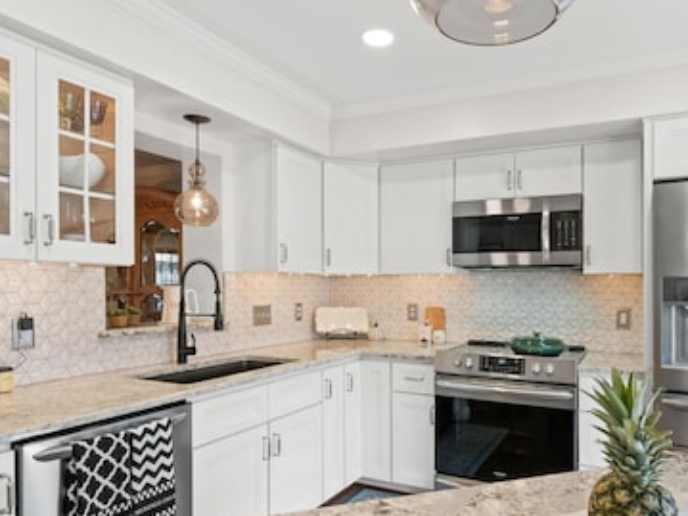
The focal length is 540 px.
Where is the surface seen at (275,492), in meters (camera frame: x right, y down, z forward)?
(-0.34, 1.20, 2.77)

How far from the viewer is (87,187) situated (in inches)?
88.6

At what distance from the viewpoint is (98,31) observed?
2.20 meters

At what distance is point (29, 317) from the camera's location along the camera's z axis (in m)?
2.37

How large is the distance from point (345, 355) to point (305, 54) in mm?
1736

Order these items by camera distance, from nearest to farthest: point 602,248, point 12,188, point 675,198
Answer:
point 12,188 < point 675,198 < point 602,248

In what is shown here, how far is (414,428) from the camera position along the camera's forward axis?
3289mm

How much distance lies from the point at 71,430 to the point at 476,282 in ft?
8.77

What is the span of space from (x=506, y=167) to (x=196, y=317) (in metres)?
2.12

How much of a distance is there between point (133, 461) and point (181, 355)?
1.01 metres

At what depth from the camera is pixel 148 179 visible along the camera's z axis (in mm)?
3689

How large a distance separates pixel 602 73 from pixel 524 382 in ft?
5.68

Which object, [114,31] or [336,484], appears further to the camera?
[336,484]

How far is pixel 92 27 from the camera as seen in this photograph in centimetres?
218

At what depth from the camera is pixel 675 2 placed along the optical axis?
2.14 m

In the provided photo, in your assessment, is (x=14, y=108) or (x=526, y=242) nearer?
(x=14, y=108)

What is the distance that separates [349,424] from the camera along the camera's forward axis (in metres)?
3.39

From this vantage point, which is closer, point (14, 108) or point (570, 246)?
point (14, 108)

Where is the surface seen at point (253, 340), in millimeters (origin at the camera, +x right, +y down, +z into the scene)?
(-574, 550, 3621)

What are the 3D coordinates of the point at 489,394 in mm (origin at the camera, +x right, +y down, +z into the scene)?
(846, 782, 2981)

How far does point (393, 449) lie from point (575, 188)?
1.97 meters

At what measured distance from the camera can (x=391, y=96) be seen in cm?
341

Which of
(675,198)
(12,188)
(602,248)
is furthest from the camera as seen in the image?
(602,248)
